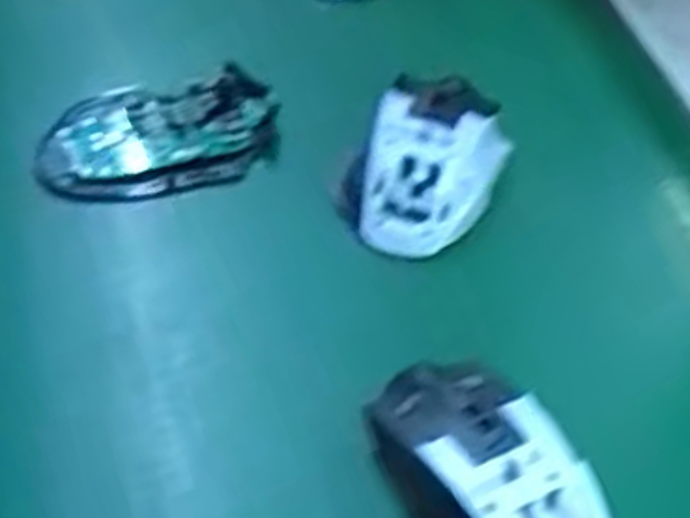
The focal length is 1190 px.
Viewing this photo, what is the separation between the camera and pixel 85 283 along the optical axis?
55.5 cm

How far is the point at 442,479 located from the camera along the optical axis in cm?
44.7

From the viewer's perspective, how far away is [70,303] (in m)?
0.55

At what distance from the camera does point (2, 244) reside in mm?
576

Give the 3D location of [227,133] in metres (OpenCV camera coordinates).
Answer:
(-0.061, -0.064, 0.611)

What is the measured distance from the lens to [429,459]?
1.482 feet

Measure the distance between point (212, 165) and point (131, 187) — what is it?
0.04 metres

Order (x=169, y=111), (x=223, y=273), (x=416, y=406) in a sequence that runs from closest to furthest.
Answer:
(x=416, y=406) → (x=223, y=273) → (x=169, y=111)

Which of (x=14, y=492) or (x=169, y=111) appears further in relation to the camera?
(x=169, y=111)

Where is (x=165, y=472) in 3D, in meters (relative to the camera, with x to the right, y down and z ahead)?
(-0.072, 0.085, 0.490)

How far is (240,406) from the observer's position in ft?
1.67

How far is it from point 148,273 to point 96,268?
0.03 meters

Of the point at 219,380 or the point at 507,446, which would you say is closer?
the point at 507,446

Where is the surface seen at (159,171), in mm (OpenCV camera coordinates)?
(-92, -44, 592)

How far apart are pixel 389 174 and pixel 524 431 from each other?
0.15 m

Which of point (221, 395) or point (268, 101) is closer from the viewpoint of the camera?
point (221, 395)

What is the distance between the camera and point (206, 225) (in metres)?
0.58

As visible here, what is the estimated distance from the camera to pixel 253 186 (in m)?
0.60

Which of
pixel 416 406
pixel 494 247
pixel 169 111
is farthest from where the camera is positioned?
pixel 494 247

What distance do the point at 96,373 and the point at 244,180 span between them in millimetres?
132

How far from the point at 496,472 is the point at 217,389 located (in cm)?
13.0

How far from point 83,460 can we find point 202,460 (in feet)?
0.16

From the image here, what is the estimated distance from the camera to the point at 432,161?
567 millimetres
